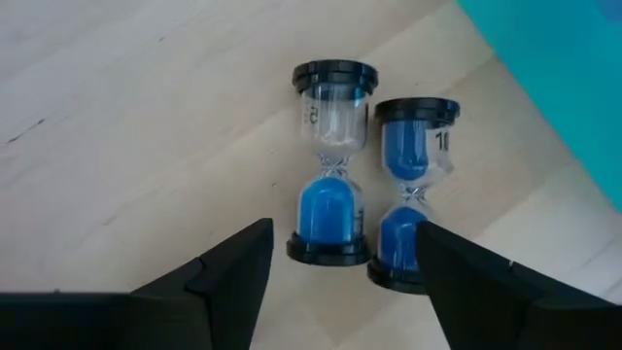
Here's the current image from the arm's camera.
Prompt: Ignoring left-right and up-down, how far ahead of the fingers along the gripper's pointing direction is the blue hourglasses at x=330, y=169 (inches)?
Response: The blue hourglasses at x=330, y=169 is 2.8 inches ahead.

